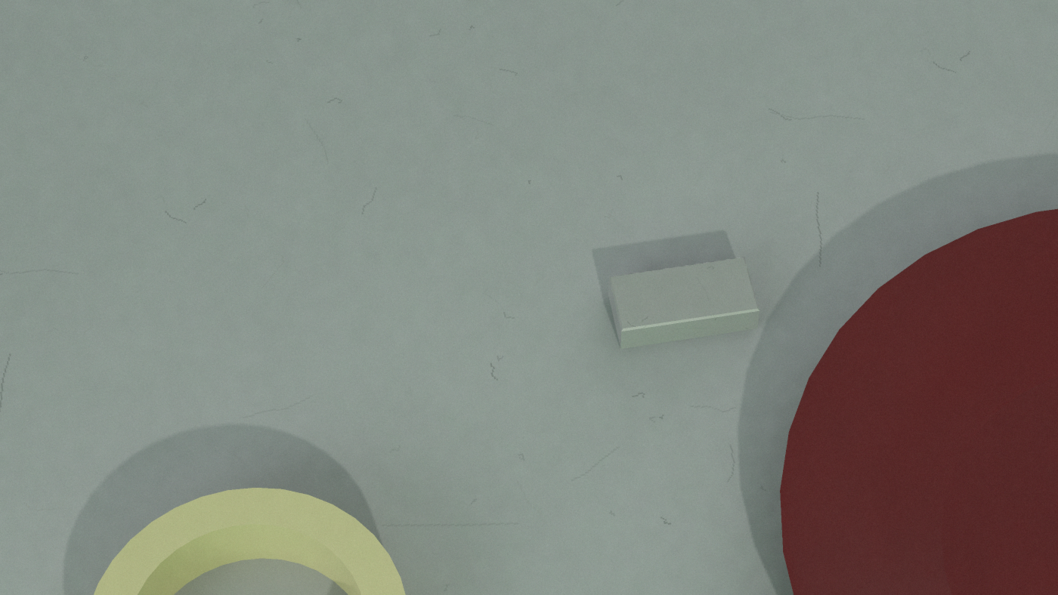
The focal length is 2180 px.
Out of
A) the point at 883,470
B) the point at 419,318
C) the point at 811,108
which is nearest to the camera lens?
the point at 883,470

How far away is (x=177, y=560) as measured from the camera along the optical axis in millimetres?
712

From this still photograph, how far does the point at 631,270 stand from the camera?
0.796 m

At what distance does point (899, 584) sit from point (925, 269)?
118 mm

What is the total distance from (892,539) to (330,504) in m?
0.186

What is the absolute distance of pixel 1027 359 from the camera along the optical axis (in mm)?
764

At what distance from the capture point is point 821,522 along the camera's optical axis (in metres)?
0.714

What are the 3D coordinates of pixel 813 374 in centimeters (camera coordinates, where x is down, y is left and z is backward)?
(2.6, -9.7, -74.1)

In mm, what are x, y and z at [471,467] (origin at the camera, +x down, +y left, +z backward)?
(58, 20, -750)

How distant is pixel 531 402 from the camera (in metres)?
0.765

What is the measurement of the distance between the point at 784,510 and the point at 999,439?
0.292ft

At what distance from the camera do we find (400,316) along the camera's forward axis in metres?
0.786

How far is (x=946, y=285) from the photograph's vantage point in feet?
2.513

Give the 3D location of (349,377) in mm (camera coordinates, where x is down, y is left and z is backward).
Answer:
(28, 63, -771)

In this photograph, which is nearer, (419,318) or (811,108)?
(419,318)

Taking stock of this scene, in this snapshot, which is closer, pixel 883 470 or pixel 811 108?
pixel 883 470

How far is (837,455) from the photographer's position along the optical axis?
73.0 centimetres

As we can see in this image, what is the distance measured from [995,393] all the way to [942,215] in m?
0.082

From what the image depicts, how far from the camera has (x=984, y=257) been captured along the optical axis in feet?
2.529

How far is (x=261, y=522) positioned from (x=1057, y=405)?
27.7 centimetres

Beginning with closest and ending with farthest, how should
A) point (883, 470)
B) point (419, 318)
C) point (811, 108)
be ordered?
point (883, 470)
point (419, 318)
point (811, 108)

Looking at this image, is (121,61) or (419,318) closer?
(419,318)

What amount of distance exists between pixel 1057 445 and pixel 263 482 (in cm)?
27.2
